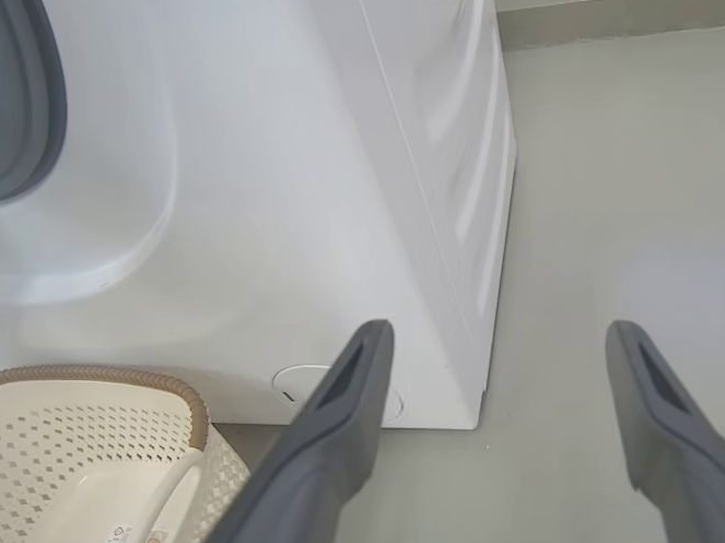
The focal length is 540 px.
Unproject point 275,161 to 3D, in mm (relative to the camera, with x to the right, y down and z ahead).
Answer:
(-41, -54, 271)

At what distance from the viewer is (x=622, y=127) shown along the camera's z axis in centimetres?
65.5

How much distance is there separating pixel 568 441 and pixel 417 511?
0.437 feet

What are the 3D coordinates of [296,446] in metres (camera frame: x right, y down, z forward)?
(-0.008, 0.023, 0.074)

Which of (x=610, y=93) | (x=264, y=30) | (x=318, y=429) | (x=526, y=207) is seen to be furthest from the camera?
(x=610, y=93)

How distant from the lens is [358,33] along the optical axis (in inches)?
9.88

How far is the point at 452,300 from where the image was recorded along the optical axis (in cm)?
37.8

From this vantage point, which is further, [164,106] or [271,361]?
[271,361]

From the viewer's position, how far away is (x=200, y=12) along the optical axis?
0.740 feet

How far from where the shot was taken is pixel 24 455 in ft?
1.861

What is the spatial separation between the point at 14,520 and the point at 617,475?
0.542 meters

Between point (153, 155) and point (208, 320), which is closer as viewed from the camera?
point (153, 155)

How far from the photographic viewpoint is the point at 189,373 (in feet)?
1.570

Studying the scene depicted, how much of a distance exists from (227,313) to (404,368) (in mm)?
126

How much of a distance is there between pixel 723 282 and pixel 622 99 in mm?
354

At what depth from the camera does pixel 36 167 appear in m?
0.356

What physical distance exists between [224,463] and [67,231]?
19.9cm

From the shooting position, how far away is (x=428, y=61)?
0.345 metres

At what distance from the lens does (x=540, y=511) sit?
1.275 feet

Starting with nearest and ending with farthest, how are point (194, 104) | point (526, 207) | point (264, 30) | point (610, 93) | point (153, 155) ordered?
point (264, 30)
point (194, 104)
point (153, 155)
point (526, 207)
point (610, 93)

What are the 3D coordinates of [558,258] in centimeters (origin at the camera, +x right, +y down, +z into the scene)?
(21.3, -1.3, 55.1)

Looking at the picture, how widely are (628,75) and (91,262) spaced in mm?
722

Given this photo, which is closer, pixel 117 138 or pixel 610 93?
pixel 117 138
